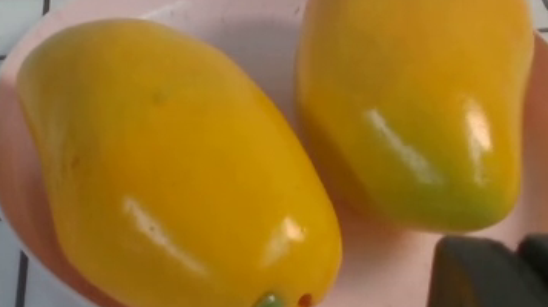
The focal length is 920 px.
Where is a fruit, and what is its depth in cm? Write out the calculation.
Pixel: (175, 174)
Edge pixels: (51, 212), (300, 144)
Size in the image = √((300 − 51)² + (212 − 144)²) = 258 px
Physical size ≈ 6.4 cm
Depth = focal length × physical size ÷ size in the image = 920 × 6.4 ÷ 258 = 22.8 cm
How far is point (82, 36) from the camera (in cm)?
25.9
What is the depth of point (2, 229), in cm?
28.4
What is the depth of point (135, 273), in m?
0.21
